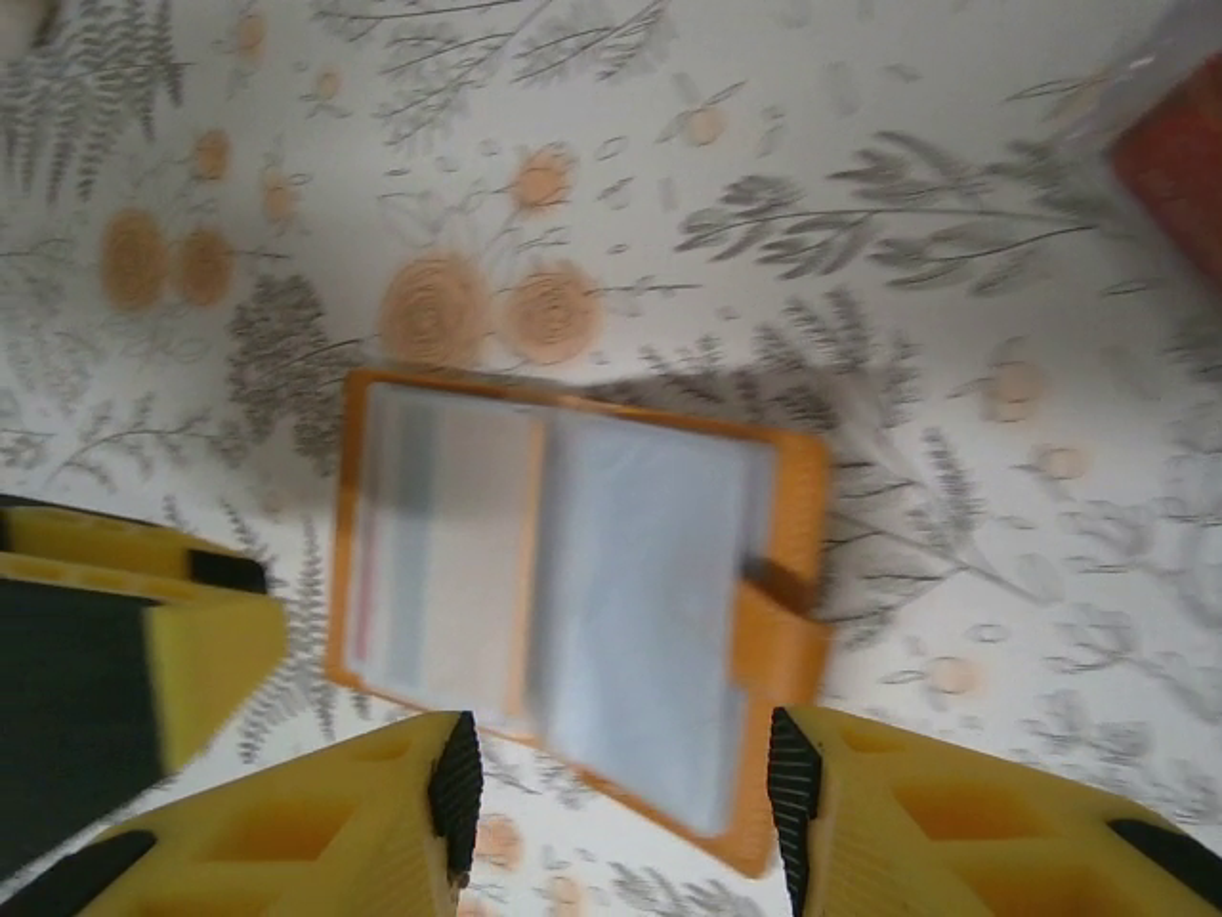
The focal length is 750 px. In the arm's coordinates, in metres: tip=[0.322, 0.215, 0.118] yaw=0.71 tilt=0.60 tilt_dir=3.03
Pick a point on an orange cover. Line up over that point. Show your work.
Orange cover: at (783, 648)
Going straight down, the gripper lands at: (765, 618)
Gap right in the picture ≈ 0.004 m
Gap up in the picture ≈ -0.006 m
Picture right, in the arm's axes = (cos(yaw), sin(yaw)) = (cos(0.71), sin(0.71)) = (0.758, 0.652)
Picture up, in the arm's axes = (-sin(yaw), cos(yaw)) = (-0.652, 0.758)
Move = gap right × picture right + gap up × picture up = 0.004 × (0.758, 0.652) + (-0.006) × (-0.652, 0.758) = (0.007, -0.002) m
New position = tip + move = (0.322, 0.215) + (0.007, -0.002) = (0.329, 0.213) m
Distance to move = √(0.007² + (-0.002)²) = 0.007 m
Already lined up (within 0.02 m)? 0.007 < 0.02, so yes
